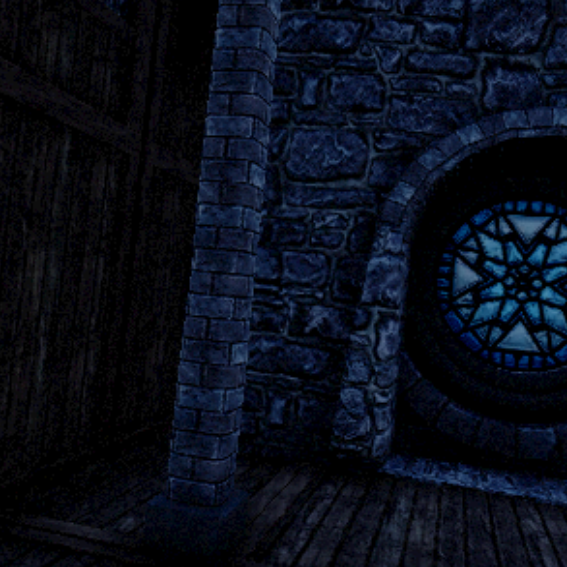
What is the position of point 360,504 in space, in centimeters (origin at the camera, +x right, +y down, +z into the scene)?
(70, 197, 561)

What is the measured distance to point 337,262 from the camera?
6.76 m

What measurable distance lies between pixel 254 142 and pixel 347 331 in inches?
121

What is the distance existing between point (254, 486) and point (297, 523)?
0.94 metres

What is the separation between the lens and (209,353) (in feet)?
13.6

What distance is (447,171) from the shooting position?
6.40 metres

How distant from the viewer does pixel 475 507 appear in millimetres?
5762

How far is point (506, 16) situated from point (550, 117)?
1.21m

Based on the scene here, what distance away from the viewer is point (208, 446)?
4129 mm

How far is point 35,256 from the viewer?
4.63 meters

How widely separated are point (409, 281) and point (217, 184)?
3.96m

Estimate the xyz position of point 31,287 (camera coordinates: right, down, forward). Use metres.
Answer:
(-1.84, 0.02, 4.62)

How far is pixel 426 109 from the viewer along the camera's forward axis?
6.56 meters

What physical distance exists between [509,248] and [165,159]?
13.6ft

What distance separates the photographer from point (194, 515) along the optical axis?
13.3 ft

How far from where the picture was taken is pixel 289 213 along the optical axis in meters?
6.93

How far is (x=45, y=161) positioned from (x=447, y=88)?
4.17m

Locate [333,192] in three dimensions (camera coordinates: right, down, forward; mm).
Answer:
(567, -1020, 6799)
